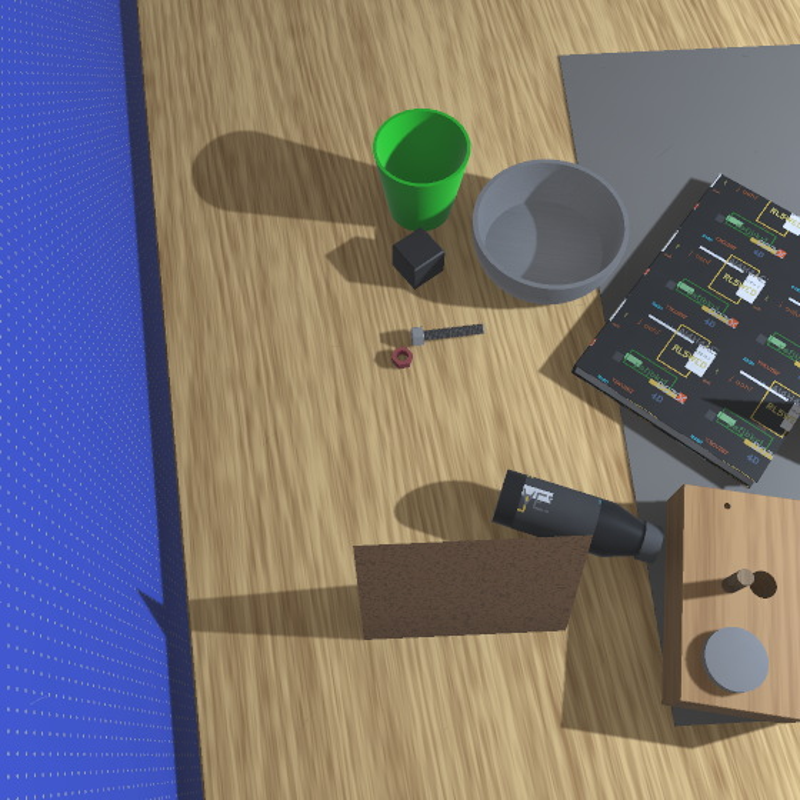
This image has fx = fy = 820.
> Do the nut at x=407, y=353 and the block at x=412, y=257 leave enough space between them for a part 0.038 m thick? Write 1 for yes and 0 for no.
1
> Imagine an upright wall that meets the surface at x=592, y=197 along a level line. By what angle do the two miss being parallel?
roughly 12 deg
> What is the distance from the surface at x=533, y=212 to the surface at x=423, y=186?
roughly 0.134 m
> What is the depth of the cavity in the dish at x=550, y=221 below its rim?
roughly 0.042 m
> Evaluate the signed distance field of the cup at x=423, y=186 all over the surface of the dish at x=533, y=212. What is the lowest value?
roughly 0.019 m
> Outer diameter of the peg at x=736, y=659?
roughly 0.043 m
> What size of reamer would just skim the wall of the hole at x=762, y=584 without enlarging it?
roughly 0.020 m
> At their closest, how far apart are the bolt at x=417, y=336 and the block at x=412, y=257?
roughly 0.041 m
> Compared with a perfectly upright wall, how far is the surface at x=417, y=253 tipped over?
roughly 90 deg
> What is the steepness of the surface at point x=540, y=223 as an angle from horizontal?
roughly 0 deg
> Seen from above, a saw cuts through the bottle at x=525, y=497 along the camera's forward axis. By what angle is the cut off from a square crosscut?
roughly 19 deg
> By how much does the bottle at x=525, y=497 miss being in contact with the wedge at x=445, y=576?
roughly 0.018 m
